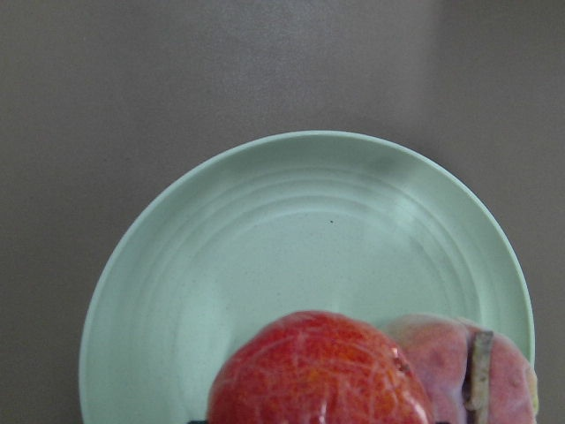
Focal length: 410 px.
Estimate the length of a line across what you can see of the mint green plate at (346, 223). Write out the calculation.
Physical span ≈ 20.5 cm
Edges: (91, 304), (500, 229)
Apparent span = √((500 - 91)² + (304 - 229)²) = 416 px
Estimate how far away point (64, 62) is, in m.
0.20
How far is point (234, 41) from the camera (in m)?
0.22
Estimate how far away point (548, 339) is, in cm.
25.3
